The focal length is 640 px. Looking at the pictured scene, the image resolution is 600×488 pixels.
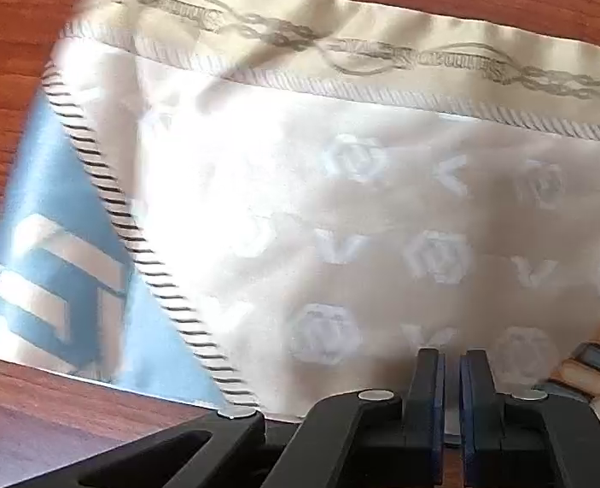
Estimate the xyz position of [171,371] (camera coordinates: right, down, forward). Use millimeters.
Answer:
(-37, 35, 174)

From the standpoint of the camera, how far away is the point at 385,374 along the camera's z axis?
17.0 cm

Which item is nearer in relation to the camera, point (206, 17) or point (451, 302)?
point (451, 302)

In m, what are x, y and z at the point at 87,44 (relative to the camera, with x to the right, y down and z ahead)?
(-0.071, -0.062, 0.193)

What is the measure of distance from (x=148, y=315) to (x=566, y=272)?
0.398ft

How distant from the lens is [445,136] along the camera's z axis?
187 mm

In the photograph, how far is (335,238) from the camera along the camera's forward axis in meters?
0.180

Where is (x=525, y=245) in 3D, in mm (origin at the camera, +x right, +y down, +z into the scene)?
(65, 1, 178)

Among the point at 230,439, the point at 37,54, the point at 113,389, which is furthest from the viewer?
the point at 37,54

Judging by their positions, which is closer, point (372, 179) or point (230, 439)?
point (230, 439)

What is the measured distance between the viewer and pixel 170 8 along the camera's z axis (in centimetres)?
19.8

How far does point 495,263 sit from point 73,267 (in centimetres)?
12.1

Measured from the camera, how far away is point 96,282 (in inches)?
6.97

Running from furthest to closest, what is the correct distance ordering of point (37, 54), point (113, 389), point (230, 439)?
point (37, 54)
point (113, 389)
point (230, 439)

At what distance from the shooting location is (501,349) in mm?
171

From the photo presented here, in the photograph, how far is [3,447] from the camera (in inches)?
6.57

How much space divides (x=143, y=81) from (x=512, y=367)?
139 millimetres

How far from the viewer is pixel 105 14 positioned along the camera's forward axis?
0.643 ft

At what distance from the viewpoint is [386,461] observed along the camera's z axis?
0.090 m

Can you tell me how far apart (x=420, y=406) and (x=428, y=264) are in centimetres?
8.0

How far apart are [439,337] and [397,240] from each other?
0.097 ft

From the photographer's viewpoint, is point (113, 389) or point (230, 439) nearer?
point (230, 439)

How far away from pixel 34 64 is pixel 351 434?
0.168 meters
